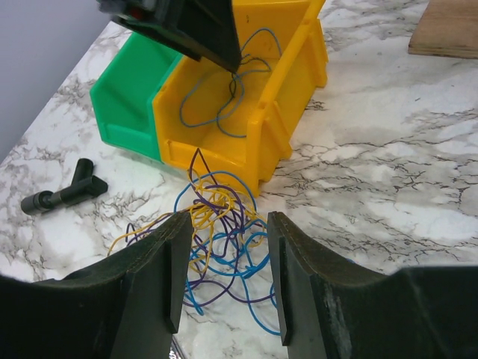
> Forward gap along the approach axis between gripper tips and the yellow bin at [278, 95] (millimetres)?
Approx. 123 millimetres.
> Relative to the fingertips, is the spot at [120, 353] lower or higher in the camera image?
The spot at [120, 353] is lower in the camera image.
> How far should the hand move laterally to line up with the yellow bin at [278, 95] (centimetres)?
Estimate: 3.7 centimetres to the right.
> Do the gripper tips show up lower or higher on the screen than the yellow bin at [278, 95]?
The gripper tips are lower in the picture.
